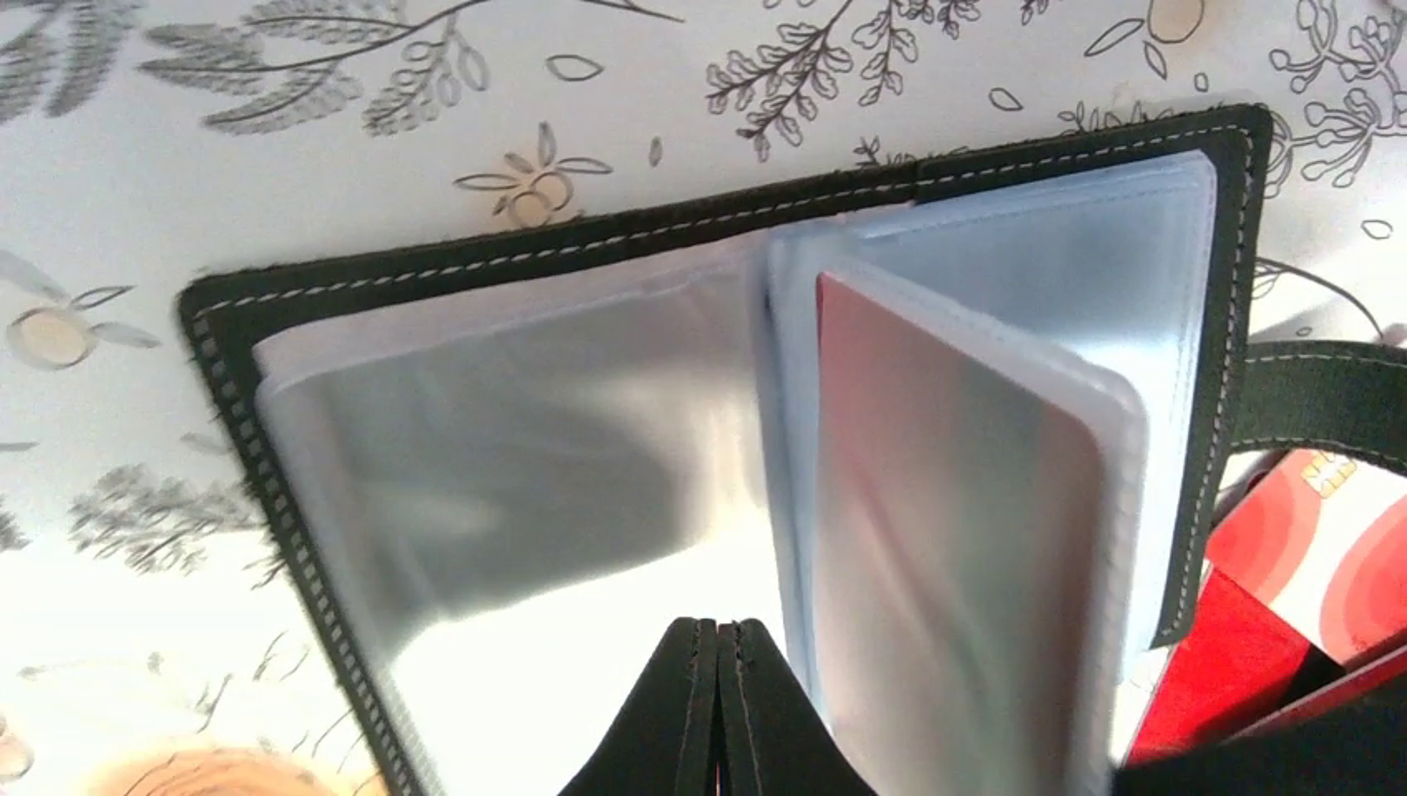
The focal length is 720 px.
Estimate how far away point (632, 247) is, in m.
0.099
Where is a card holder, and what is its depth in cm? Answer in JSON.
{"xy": [520, 405], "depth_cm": 9.9}
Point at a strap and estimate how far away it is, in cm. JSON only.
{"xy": [1321, 388], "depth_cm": 12.5}
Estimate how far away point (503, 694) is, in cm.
11.9
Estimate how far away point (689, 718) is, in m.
0.066
